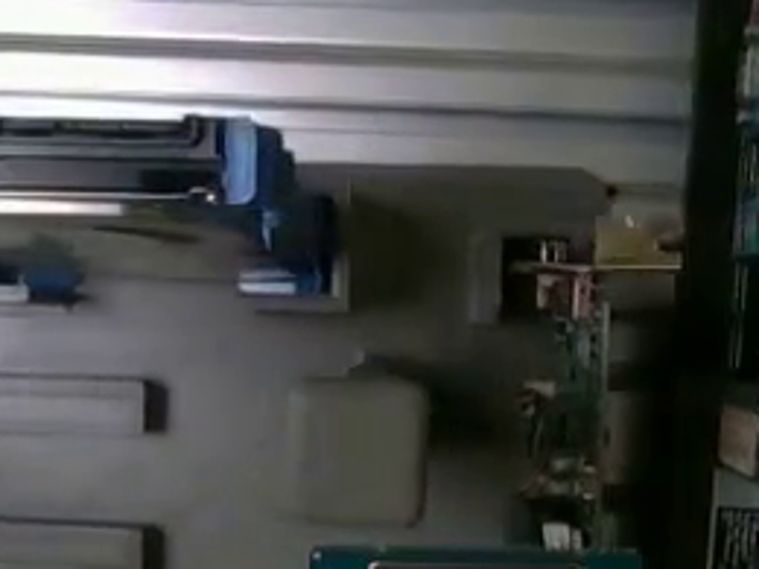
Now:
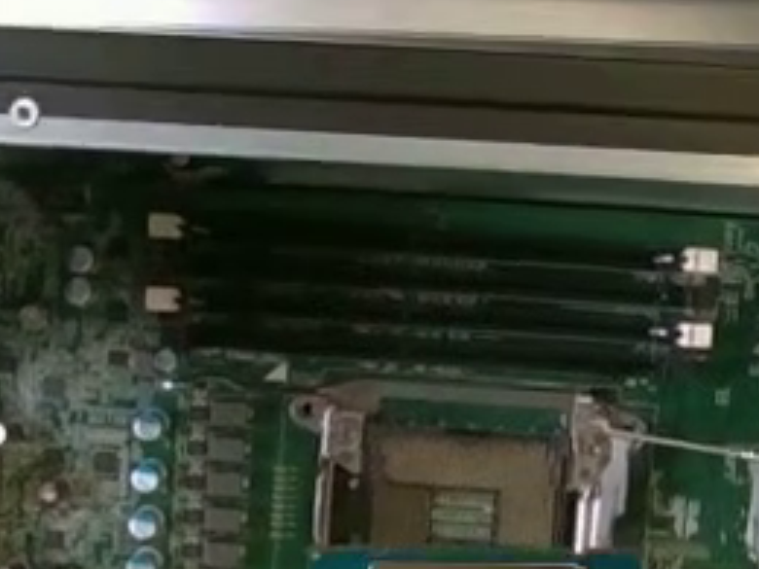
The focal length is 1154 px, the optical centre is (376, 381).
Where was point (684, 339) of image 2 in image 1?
out of view
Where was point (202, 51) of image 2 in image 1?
out of view
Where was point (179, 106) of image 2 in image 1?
out of view
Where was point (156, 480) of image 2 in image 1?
out of view
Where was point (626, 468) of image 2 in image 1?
out of view
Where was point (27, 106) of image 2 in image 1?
out of view
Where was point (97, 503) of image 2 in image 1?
out of view
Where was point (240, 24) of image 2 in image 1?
out of view
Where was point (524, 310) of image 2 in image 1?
out of view
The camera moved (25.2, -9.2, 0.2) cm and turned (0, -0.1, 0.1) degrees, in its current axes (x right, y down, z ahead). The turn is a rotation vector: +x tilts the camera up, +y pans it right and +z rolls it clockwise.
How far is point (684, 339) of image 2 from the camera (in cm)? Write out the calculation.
Match in image 1: out of view, so can't triangulate
Depth ≈ 31.7 cm
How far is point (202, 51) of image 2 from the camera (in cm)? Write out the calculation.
Match in image 1: out of view, so can't triangulate
Depth ≈ 18.2 cm
